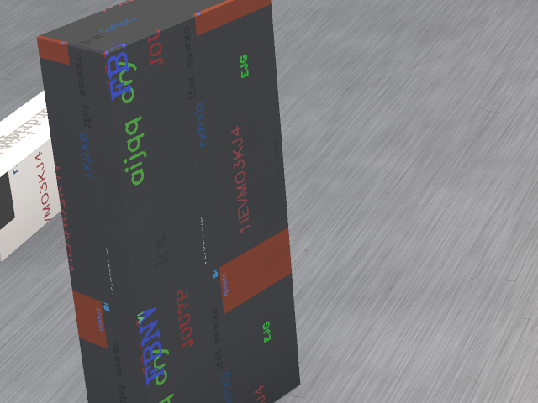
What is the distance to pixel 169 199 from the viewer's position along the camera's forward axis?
593mm

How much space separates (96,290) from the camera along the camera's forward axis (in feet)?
1.986

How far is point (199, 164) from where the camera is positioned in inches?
23.67

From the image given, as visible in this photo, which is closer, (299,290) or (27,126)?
(299,290)

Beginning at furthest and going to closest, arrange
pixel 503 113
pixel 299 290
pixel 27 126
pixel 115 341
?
pixel 503 113, pixel 27 126, pixel 299 290, pixel 115 341

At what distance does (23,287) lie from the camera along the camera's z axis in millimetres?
782

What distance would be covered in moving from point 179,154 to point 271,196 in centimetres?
6.0

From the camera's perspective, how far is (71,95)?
1.877 feet

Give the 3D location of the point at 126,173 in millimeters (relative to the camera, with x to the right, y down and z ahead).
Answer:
(-50, -10, 573)

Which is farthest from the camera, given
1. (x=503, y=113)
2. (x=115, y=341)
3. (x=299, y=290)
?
(x=503, y=113)

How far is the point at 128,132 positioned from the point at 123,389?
0.352 ft

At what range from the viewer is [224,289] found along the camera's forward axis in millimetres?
629

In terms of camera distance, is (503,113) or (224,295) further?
(503,113)

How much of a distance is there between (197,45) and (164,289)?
0.091 m

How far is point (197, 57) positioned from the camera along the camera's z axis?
587mm

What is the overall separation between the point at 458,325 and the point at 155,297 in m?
0.174

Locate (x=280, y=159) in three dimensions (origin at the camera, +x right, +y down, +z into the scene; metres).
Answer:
(0.004, -0.017, 0.637)

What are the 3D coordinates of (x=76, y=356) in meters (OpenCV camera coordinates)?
(-0.085, 0.068, 0.718)

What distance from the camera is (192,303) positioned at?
24.26 inches

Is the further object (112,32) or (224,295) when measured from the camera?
(224,295)

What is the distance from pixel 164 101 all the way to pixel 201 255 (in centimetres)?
6.7

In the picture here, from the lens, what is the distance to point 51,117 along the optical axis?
58.4 cm

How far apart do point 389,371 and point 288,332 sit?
0.166 ft
